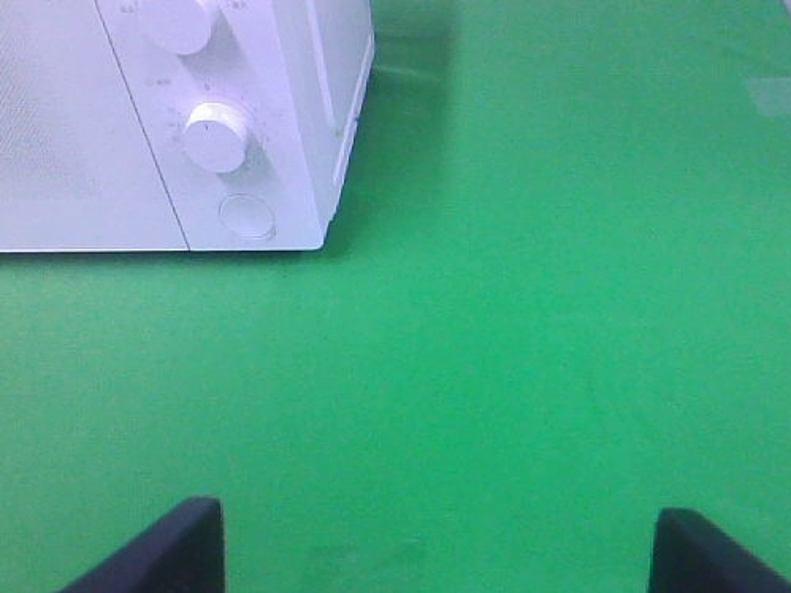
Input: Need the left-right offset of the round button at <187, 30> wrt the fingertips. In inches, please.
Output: Something like 4.8 in left.
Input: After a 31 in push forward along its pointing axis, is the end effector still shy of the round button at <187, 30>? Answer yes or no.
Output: No
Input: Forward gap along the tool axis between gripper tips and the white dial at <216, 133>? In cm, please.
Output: About 36.2 cm, forward only.
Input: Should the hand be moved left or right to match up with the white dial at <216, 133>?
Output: For the white dial at <216, 133>, it's left.
